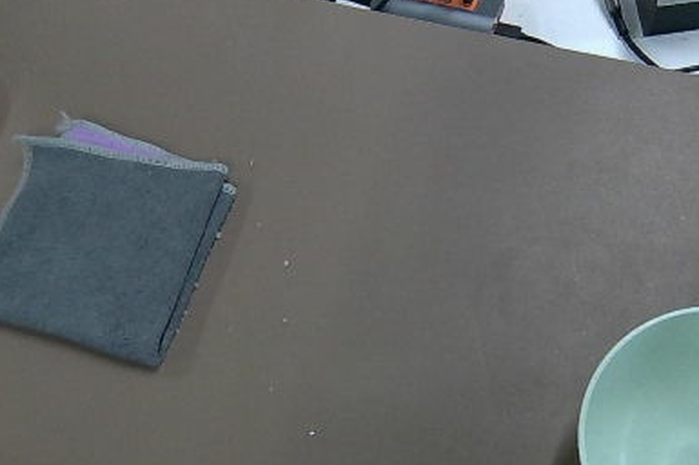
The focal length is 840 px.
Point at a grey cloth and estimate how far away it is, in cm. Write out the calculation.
Location: (93, 255)
Edge pixels: (69, 340), (131, 141)
Size in pixels = sqrt((131 - 69)**2 + (340 - 141)**2) = 208 px
Physical size ~ 12.7 cm
Depth = focal length * physical size / size in pixels = 840 * 12.7 / 208 = 51.3 cm
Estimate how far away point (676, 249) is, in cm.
48.3
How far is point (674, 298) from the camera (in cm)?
47.4
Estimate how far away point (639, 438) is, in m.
0.437
